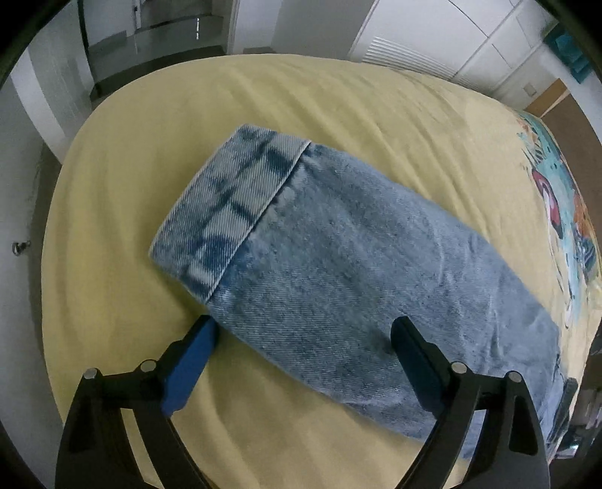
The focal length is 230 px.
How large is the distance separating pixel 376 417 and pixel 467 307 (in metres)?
0.099

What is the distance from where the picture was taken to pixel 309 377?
0.105 metres

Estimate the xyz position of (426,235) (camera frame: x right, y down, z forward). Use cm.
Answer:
(7.9, -1.2, 13.3)

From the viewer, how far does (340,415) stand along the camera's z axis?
10.5cm

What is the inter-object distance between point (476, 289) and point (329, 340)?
0.403 ft

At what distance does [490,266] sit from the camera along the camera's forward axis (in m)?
0.151

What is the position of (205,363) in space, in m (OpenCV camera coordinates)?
(-0.045, 0.051, 0.093)

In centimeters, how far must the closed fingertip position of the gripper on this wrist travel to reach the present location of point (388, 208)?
8.2

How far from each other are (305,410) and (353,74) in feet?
1.013

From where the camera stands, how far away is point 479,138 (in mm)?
235

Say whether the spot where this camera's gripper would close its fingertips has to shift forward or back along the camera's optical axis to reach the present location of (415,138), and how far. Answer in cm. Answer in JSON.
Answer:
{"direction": "forward", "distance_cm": 5.0}

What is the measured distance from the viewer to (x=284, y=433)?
0.316ft

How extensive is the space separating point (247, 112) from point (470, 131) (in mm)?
300

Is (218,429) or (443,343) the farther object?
(443,343)

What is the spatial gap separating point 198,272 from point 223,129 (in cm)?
10.7

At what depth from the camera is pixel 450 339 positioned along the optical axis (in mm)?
125

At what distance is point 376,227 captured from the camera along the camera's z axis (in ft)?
0.423

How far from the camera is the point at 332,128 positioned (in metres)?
0.163

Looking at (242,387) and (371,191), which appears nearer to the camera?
(242,387)

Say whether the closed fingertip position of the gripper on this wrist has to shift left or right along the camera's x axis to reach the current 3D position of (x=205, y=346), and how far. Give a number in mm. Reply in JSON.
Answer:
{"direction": "left", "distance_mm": 44}

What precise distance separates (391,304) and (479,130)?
34.4cm

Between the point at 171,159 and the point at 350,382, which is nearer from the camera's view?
the point at 350,382

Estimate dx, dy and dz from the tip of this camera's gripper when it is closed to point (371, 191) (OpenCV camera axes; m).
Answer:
(0.042, -0.072, 0.002)

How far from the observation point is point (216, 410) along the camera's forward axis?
0.094 meters

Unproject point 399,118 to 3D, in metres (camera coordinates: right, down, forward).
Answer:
(0.095, -0.133, 0.185)
